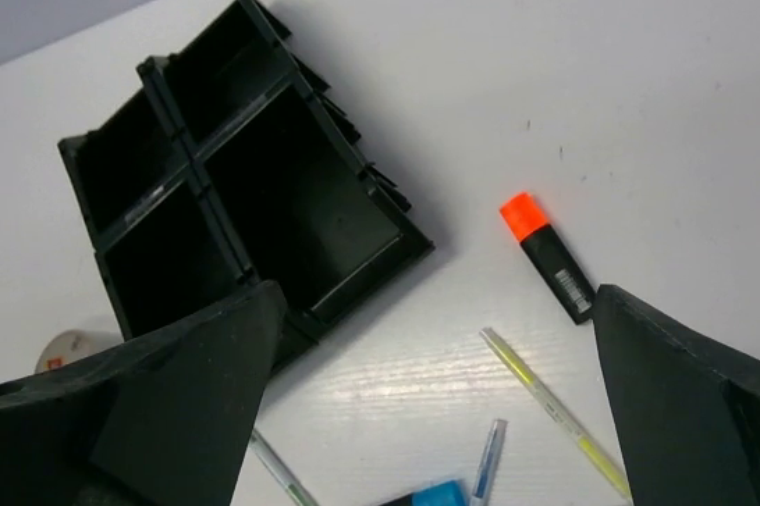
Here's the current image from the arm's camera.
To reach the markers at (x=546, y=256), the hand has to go right.
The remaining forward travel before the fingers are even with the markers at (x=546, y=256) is 156 mm.
